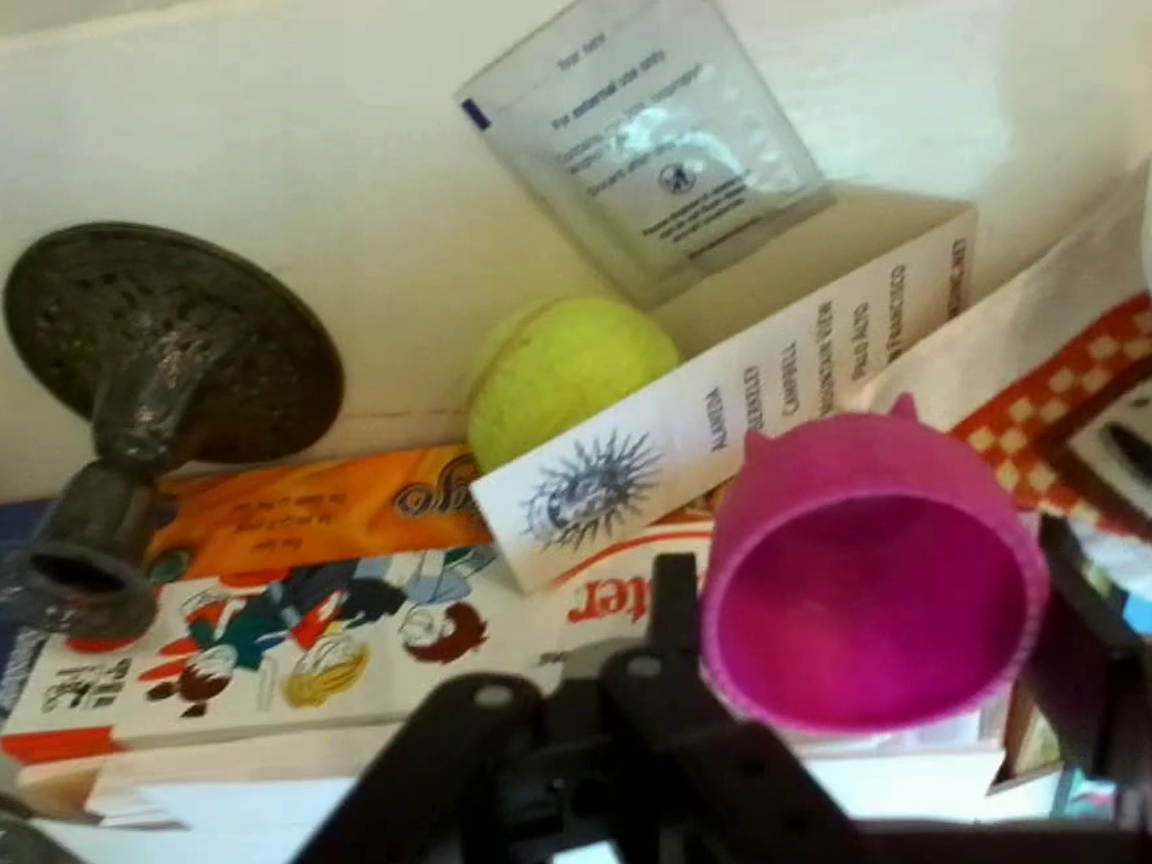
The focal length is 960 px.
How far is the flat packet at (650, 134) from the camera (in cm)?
24.4
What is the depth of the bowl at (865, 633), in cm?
17.0
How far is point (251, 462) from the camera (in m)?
0.333
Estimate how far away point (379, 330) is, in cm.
28.8
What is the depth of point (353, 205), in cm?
25.5
